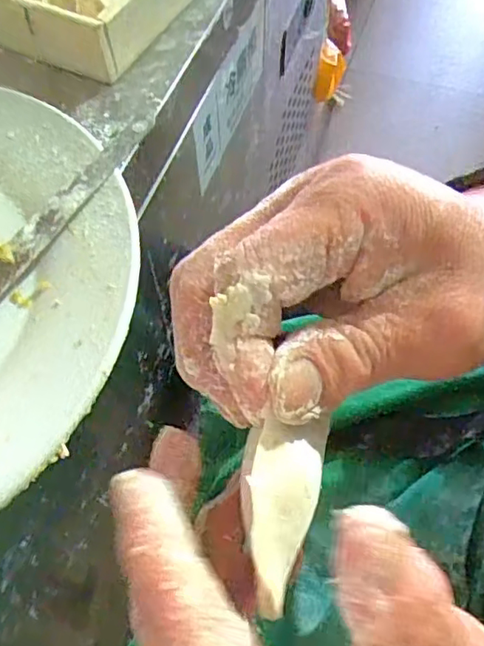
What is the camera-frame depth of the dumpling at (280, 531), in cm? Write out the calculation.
Edges: (288, 425), (261, 617)
Actual size across the line of sight ≈ 5.3 cm
Apparent size = sqrt((288 - 261)^2 + (617 - 425)^2) = 194 px
Focal length ≈ 590 px
Depth = focal length * actual size / apparent size = 590 * 5.3 / 194 = 16.1 cm
